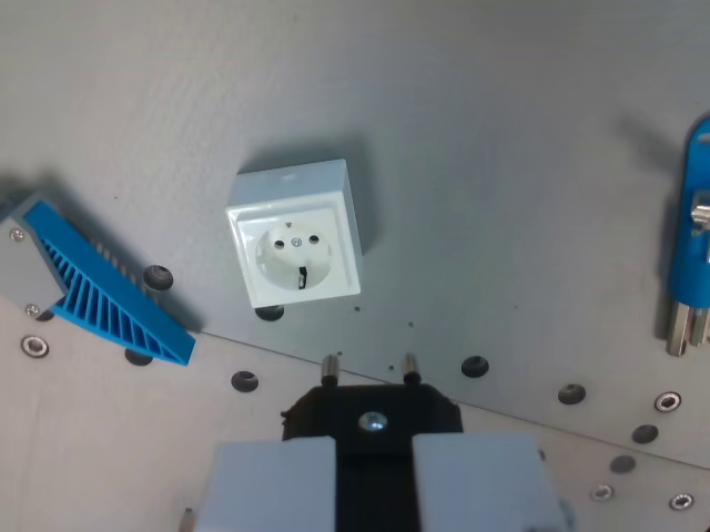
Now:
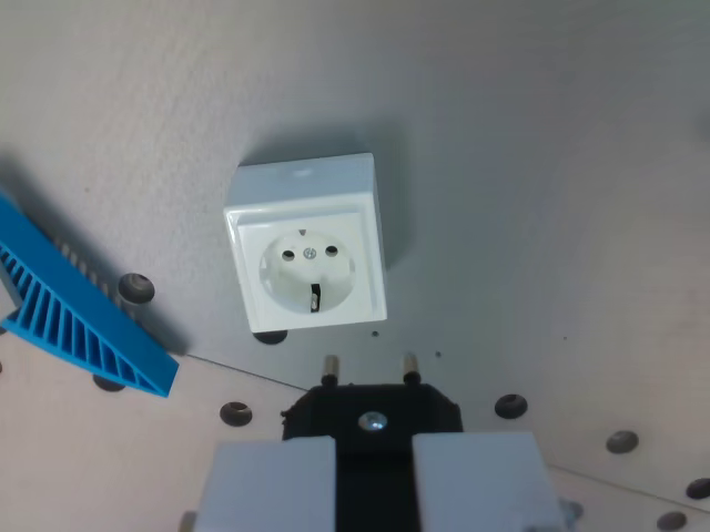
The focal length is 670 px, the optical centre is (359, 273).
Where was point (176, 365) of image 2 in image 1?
[193, 340]
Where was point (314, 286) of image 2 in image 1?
[301, 268]
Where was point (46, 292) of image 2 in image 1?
[86, 281]
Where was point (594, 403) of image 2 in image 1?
[544, 362]
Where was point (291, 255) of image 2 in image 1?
[281, 244]
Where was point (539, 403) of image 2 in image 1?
[498, 363]
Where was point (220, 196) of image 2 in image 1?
[223, 199]
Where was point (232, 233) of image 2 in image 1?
[233, 228]
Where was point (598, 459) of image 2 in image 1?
[552, 410]
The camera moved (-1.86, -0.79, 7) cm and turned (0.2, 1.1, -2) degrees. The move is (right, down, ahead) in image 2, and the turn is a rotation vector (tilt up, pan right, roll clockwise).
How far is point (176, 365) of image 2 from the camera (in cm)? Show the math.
Match in image 1: (193, 340)
Lens distortion: small
With the camera's turn undone = (193, 340) rotated by (-0.2, -1.1, 2) degrees = (177, 337)
Disparity in y = 337 - 365 = -28 px
Pixels from centre = 337 - 273 = 64 px
Depth = (focal length * move down - pixels from centre * move ahead) / disparity = (670 * (-0.79) - 64 * 7) / (-28) = (-529.3 - 448) / (-28) = -977.3 / (-28) = 34.9 cm
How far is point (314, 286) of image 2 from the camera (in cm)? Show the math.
Match in image 1: (301, 268)
Lens distortion: small
With the camera's turn undone = (301, 268) rotated by (-0.2, -1.1, 2) degrees = (288, 268)
Disparity in x = 288 - 314 = -26 px
Pixels from centre = 288 - 359 = -71 px
Depth = (focal length * move right - pixels from centre * move ahead) / disparity = (670 * (-1.86) - (-71) * 7) / (-26) = (-1246.2 - (-497)) / (-26) = -749.2 / (-26) = 28.8 cm
